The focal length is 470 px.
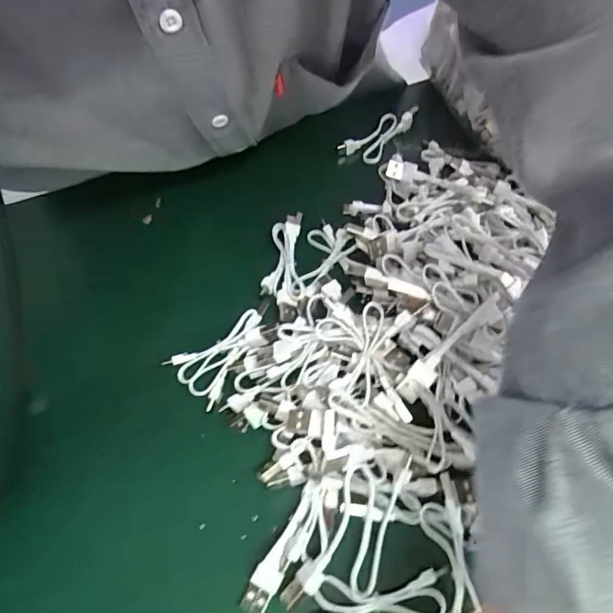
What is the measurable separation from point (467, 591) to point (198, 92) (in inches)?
12.03

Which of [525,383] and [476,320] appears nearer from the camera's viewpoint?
[525,383]

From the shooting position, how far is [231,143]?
0.34 metres

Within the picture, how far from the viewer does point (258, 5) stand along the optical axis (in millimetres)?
249

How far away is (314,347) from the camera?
0.28 meters

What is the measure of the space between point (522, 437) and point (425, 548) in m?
0.13

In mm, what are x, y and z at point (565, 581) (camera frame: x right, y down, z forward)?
(68, 72, 119)

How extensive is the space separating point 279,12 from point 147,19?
0.07m

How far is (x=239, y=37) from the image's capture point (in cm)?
26.2

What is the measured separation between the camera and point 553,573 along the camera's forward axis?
0.12 meters

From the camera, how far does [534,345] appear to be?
158mm

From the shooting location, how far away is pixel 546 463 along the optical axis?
0.13 metres

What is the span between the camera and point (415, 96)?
44.0cm

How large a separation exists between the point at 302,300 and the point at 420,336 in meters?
0.08

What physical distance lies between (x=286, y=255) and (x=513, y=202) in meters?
0.17

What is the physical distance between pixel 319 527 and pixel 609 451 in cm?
15.6

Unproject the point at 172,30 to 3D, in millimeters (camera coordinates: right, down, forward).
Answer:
(-68, -140, 244)

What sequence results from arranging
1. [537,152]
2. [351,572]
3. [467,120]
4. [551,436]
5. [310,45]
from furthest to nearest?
1. [467,120]
2. [310,45]
3. [351,572]
4. [537,152]
5. [551,436]

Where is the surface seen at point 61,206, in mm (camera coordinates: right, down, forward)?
(-195, -79, 382)

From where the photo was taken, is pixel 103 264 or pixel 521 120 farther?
pixel 103 264

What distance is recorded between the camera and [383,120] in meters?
0.42

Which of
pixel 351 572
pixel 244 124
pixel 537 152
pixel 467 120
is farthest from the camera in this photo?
pixel 467 120

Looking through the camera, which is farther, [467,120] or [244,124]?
[467,120]
